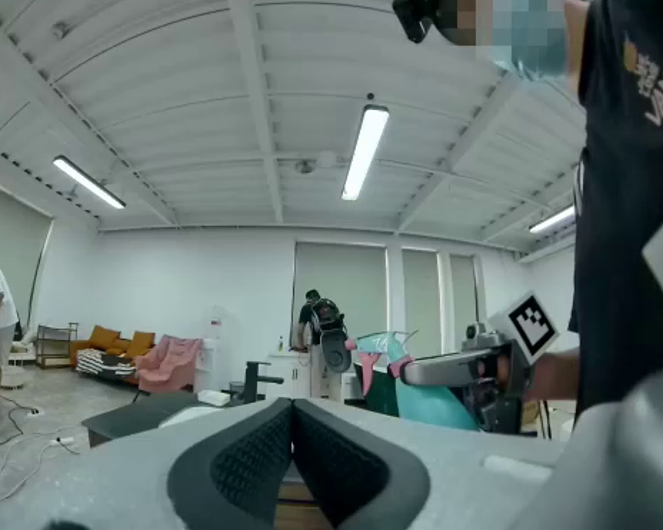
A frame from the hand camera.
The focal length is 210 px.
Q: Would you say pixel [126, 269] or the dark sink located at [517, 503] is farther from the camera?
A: I can't see the dark sink here.
